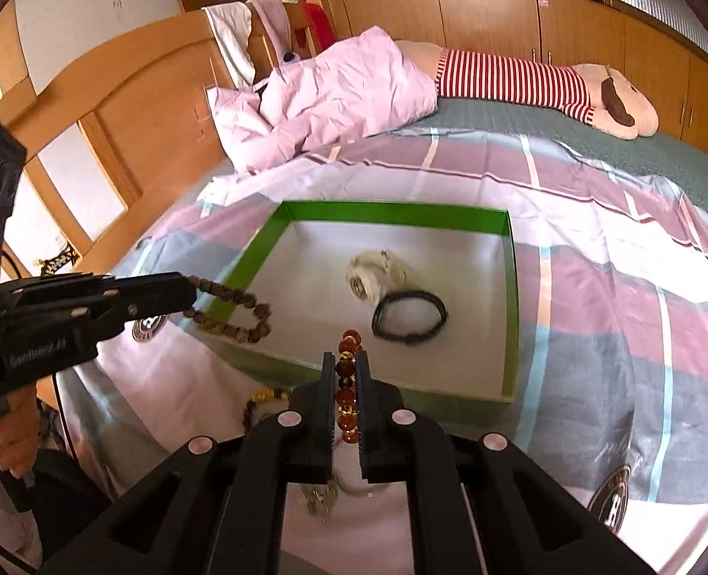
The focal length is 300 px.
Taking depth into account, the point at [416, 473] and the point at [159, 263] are 21.2 inches apart.
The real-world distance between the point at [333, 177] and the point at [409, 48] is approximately 25.9 inches.
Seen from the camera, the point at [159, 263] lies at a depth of 17.6 inches.
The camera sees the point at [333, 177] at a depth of 20.3 inches.
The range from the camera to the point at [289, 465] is 2.6 inches.
